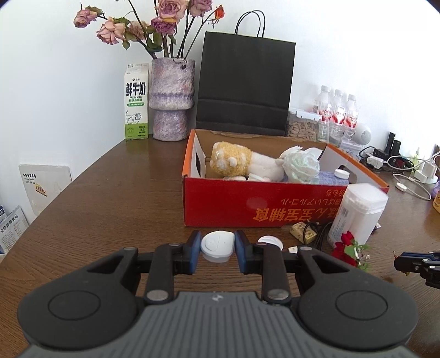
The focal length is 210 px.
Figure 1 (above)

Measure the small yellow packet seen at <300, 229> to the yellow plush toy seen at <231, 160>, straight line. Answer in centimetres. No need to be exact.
14 cm
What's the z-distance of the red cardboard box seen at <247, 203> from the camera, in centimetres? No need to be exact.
24 cm
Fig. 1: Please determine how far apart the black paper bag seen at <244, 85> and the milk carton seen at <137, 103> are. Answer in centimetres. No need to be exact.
32 cm
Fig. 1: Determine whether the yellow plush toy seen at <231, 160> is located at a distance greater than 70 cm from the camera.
no
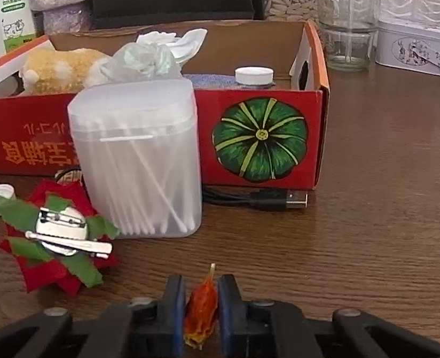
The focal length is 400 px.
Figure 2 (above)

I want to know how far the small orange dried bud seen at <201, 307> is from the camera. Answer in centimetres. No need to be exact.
13 cm
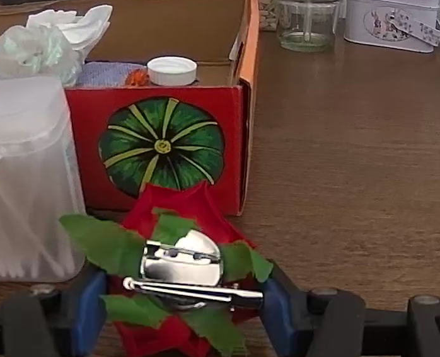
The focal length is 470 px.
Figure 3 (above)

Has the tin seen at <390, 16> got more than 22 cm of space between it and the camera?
yes
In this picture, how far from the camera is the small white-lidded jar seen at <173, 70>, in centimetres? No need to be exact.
27 cm
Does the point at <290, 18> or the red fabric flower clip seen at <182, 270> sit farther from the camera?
the point at <290, 18>
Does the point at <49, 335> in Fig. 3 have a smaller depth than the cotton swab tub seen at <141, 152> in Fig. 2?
yes
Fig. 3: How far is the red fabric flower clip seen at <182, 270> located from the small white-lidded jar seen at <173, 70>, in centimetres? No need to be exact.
17 cm
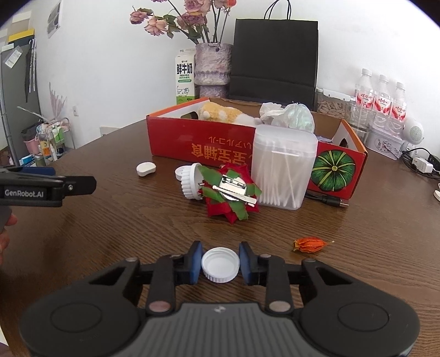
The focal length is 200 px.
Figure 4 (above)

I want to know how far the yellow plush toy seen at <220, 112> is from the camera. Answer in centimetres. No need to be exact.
36 cm
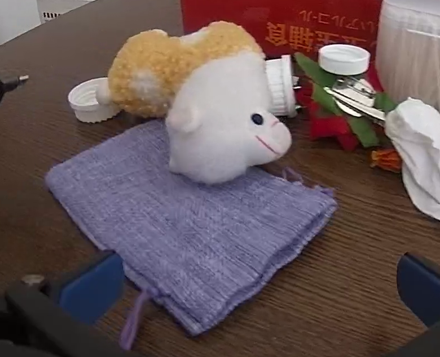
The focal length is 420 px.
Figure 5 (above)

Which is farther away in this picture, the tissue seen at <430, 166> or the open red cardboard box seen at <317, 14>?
the open red cardboard box
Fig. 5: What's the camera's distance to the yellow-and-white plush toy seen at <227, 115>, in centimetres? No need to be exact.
21 cm
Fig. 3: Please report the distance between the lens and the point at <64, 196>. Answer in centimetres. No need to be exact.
18 cm
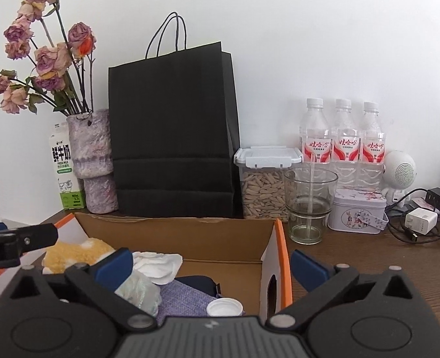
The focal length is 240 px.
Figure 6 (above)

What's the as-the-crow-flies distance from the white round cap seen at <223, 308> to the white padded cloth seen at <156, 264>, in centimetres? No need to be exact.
8 cm
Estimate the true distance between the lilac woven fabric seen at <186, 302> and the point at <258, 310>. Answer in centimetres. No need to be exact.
9 cm
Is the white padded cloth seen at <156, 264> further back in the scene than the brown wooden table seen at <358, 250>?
no
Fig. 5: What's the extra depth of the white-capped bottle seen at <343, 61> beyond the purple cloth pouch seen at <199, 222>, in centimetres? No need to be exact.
3 cm
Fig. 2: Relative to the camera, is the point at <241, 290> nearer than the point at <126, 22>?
yes
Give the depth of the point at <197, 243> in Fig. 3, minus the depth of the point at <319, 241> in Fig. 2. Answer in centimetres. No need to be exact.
-8 cm
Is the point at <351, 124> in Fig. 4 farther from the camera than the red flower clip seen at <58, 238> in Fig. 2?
yes
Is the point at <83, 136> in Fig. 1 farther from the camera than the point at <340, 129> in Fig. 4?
yes
